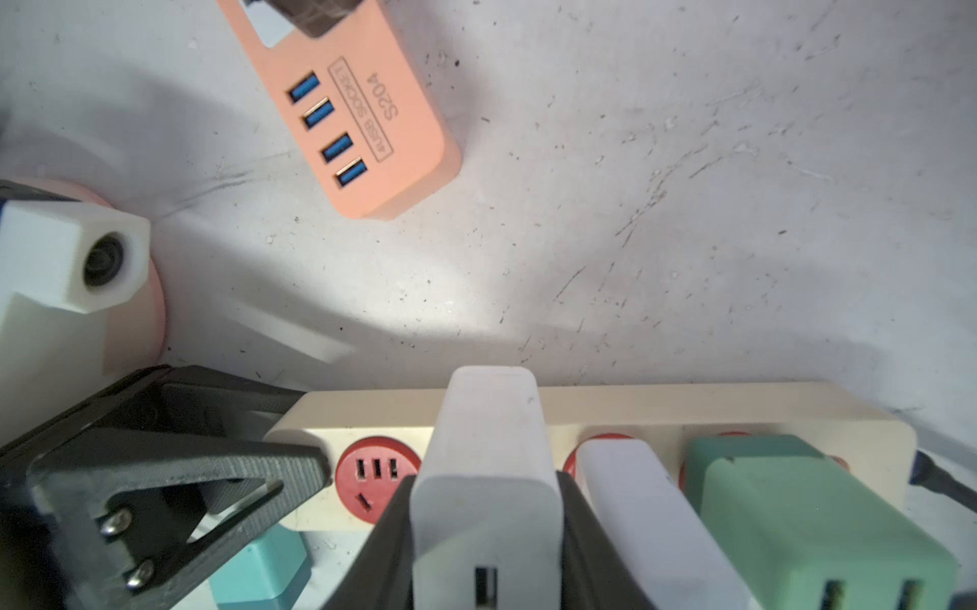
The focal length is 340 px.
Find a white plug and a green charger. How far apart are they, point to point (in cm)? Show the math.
White plug: at (486, 502), depth ~ 6.9 cm
Green charger: at (822, 547), depth ~ 8.4 cm
Gap in the image plane ~ 8.5 cm
Depth gap = 8.4 - 6.9 = 1.5 cm
Total distance = sqrt(gap in the image plane**2 + depth gap**2) = sqrt(8.5**2 + 1.5**2) = 8.6 cm
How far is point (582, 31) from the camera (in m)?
0.14
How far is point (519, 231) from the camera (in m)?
0.15
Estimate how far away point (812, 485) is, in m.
0.10
